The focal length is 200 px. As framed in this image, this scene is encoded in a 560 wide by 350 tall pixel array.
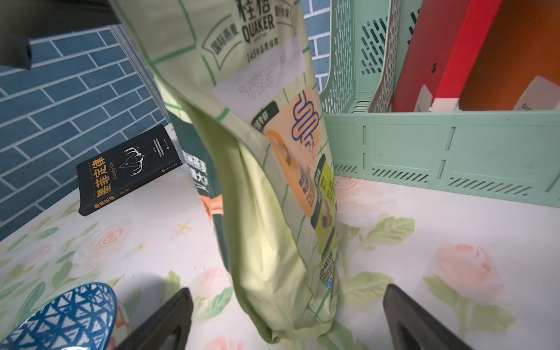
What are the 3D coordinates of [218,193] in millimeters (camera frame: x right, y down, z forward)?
(-27, 5, 83)

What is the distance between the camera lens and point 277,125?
0.358 ft

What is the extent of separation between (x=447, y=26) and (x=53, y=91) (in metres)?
0.848

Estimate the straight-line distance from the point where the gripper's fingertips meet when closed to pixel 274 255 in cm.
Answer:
1.7

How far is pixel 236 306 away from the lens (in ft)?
0.638

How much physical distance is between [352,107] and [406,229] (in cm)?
31.8

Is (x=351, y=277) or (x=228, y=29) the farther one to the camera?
(x=351, y=277)

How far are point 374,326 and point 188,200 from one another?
320mm

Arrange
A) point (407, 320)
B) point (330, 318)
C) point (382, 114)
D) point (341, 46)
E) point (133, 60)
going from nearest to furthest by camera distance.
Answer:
point (407, 320) → point (330, 318) → point (382, 114) → point (341, 46) → point (133, 60)

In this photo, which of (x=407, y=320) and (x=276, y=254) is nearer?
(x=407, y=320)

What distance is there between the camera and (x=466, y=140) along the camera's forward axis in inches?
7.54

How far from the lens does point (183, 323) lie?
8.6 cm

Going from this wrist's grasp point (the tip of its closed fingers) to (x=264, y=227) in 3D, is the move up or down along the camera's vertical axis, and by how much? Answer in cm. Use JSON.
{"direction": "up", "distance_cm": 3.0}

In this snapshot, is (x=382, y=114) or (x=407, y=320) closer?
(x=407, y=320)

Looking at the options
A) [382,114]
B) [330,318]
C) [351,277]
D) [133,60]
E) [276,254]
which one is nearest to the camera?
[276,254]

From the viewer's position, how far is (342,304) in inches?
6.80

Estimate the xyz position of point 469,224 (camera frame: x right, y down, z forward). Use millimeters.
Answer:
(188, 40, 197)

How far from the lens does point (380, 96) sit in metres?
0.295

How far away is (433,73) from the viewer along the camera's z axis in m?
0.201

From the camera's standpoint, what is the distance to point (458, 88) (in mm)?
179

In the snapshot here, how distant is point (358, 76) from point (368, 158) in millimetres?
272

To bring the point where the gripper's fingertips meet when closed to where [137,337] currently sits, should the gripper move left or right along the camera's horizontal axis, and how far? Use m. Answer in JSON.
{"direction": "left", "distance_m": 0.049}

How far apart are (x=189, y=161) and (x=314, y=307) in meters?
0.123

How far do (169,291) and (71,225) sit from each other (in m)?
0.345

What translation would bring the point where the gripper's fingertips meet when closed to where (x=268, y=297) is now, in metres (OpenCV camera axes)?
(-0.008, 0.007, 0.010)

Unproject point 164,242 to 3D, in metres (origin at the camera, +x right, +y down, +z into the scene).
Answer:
(-0.176, 0.084, 0.291)

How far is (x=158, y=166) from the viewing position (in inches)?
17.90
